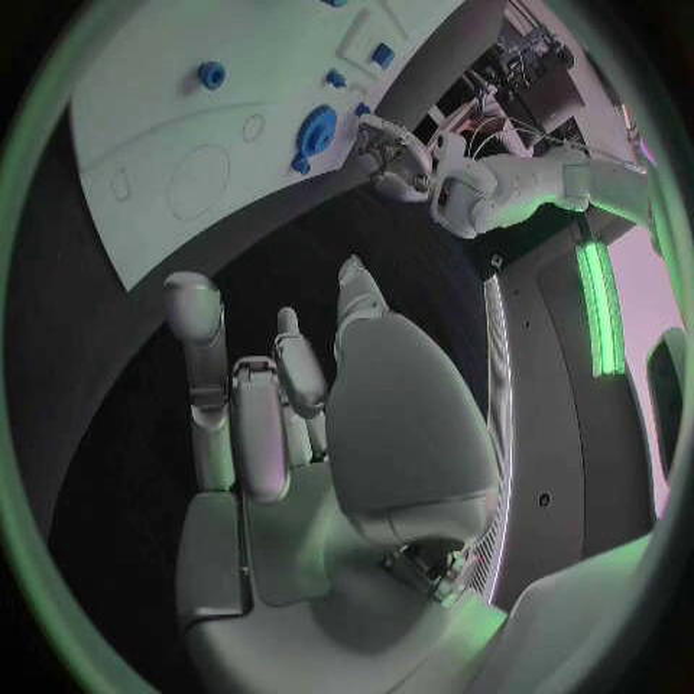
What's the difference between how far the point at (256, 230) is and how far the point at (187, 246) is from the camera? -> about 11.4 cm
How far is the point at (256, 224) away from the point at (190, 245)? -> about 12.2 cm
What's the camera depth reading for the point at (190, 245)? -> about 16.8 cm
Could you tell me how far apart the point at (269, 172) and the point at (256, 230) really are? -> about 10.3 cm
